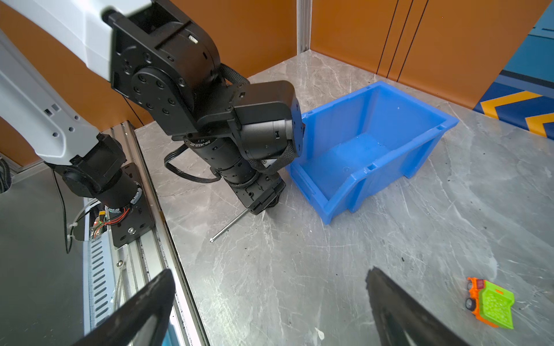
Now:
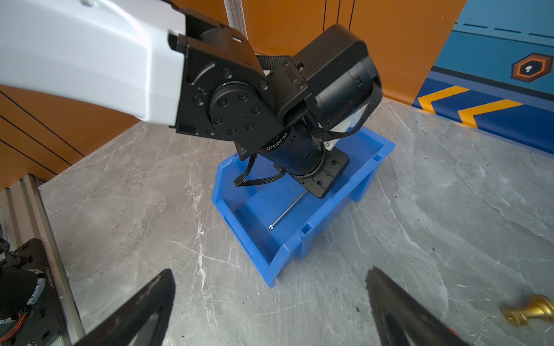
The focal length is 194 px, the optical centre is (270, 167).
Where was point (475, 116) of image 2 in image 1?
[545, 124]
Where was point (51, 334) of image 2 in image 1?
[146, 226]
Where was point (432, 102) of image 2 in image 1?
[496, 107]
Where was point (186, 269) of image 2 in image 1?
hidden
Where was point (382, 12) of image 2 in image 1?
[454, 16]
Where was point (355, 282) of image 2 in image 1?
[402, 239]
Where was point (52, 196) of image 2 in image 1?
[144, 137]
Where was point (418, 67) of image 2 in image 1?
[486, 70]
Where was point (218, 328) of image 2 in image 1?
[275, 249]
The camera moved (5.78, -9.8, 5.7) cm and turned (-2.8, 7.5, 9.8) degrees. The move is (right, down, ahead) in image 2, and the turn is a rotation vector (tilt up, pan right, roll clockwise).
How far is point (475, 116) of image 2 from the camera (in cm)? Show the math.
Same point in image 1: (545, 124)
Lens distortion: small
With the camera's turn undone = (545, 124) rotated by (2.8, -7.5, -9.8) degrees = (474, 83)
Parallax in y = 83 − 116 = -33 px
Pixels from centre = 83 − 167 = -84 px
Depth = (focal length × move down − pixels from centre × move ahead) / parallax = (194 × (-9.8) − (-84) × 5.7) / (-33) = (-1901.2 − (-478.8)) / (-33) = -1422.4 / (-33) = 43.1 cm
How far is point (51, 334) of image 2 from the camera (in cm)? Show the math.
Same point in image 1: (146, 226)
Lens distortion: small, but non-square pixels can throw off triangulation
Depth ≈ 27.7 cm
